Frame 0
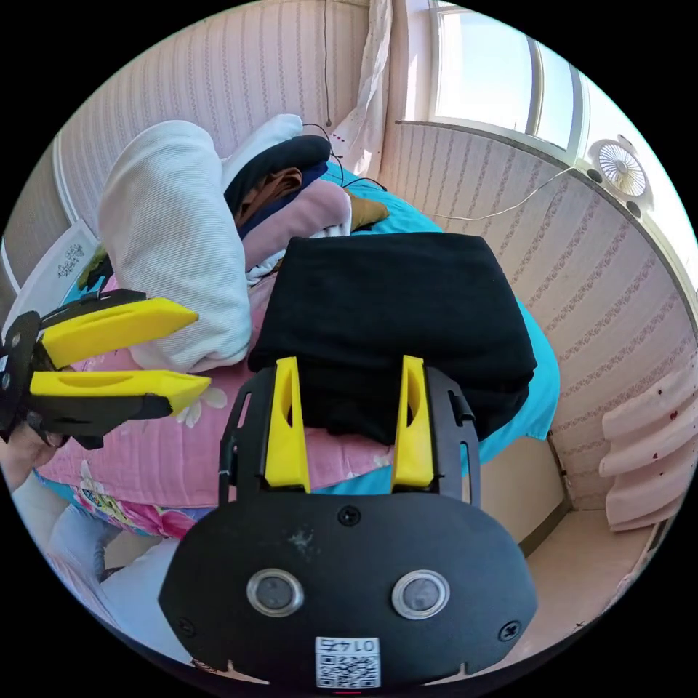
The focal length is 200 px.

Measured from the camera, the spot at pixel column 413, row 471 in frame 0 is 60mm away.
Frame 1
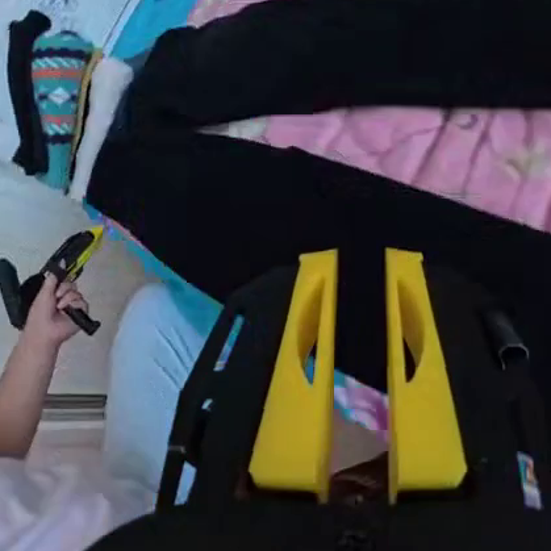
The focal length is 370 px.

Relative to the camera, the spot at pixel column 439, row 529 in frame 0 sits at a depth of 39mm.
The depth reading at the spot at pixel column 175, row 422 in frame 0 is 170mm.
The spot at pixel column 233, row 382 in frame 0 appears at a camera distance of 201mm.
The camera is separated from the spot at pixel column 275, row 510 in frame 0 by 44mm.
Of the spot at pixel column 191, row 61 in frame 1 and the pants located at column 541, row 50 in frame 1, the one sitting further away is the spot at pixel column 191, row 61 in frame 1.
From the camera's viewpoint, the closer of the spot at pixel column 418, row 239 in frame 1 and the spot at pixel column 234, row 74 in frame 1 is the spot at pixel column 418, row 239 in frame 1.
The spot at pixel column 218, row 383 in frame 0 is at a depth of 197mm.
